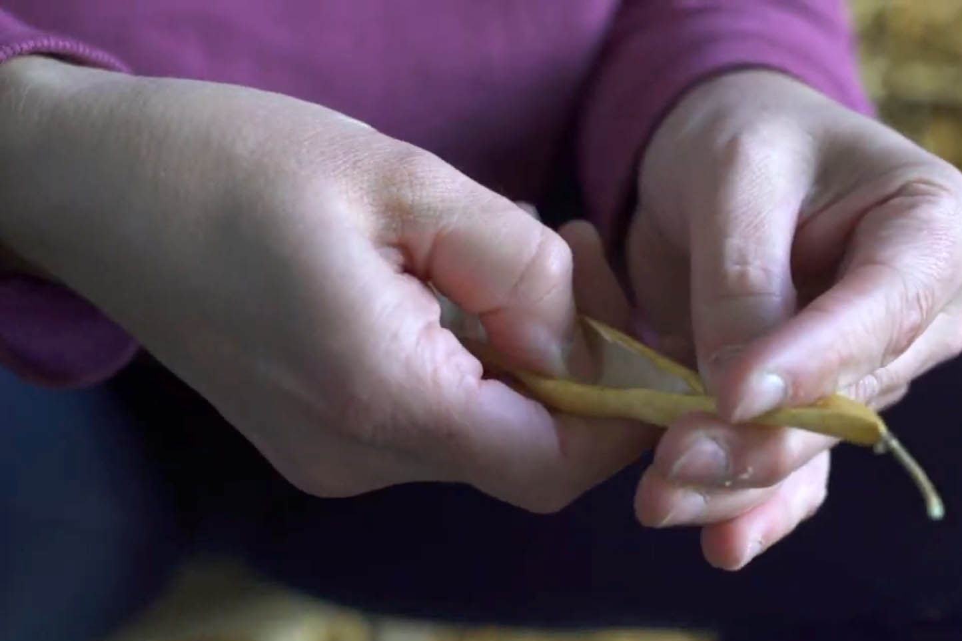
distance from camera to the open pod husk, in millimetres? -> 425 millimetres
Depth to pixel <536, 106>, please. (Unit: millimetres) -> 552 millimetres
Depth to pixel <731, 610>, please. (Unit: millimetres) -> 583 millimetres
Please report the distance between the lens and pixel <268, 306>. (Unit: millimetres) -> 420 millimetres
Pixel <793, 9> is how far from the camera, in millimetres? -> 555 millimetres
How far is it from pixel <793, 9> over to the open pod husk at pixel <679, 394>, in millimetres? -> 172 millimetres
Could you tell me how far apart pixel <731, 610> and pixel <536, 106> really are, in millimetres? -> 158 millimetres
